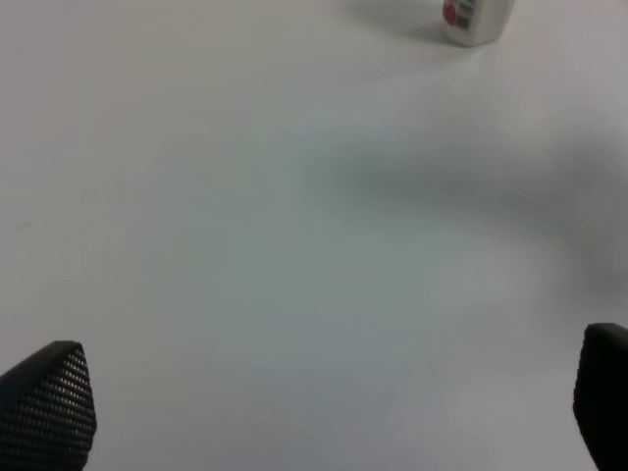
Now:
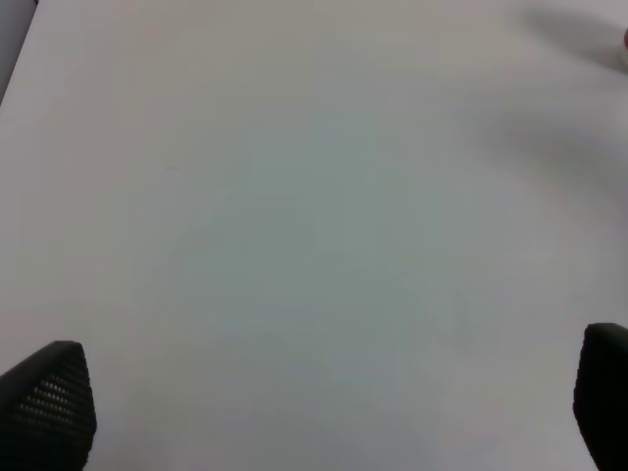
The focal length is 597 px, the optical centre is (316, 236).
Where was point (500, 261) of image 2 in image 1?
[377, 242]
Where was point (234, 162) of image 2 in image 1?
[94, 203]
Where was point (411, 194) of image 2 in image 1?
[282, 197]
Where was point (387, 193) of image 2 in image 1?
[258, 201]
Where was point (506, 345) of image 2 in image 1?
[399, 320]
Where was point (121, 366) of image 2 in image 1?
hidden
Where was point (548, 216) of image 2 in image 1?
[411, 190]
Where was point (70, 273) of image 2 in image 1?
out of view
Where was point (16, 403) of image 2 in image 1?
on the gripper
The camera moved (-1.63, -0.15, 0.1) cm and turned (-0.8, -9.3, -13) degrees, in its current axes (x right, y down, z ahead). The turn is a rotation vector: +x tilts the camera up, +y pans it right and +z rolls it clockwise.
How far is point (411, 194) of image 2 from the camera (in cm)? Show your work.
Match in image 1: (282, 197)
Lens distortion: small
Without the rotation = (282, 197) rotated by (0.8, 9.3, 13) degrees = (389, 193)
Shift in x = 389 - 411 = -22 px
Pixels from centre = 389 - 316 = 73 px
Depth = (focal length * move right - pixels from centre * move ahead) / shift = (597 * (-1.63) - 73 * 0.1) / (-22) = (-973.11 - 7.3) / (-22) = -980.41 / (-22) = 44.6 cm
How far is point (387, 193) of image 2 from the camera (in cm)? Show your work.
Match in image 1: (258, 201)
Lens distortion: small
Without the rotation = (258, 201) rotated by (0.8, 9.3, 13) degrees = (365, 192)
Shift in x = 365 - 387 = -22 px
Pixels from centre = 365 - 316 = 49 px
Depth = (focal length * move right - pixels from centre * move ahead) / shift = (597 * (-1.63) - 49 * 0.1) / (-22) = (-973.11 - 4.9) / (-22) = -978.01 / (-22) = 44.5 cm
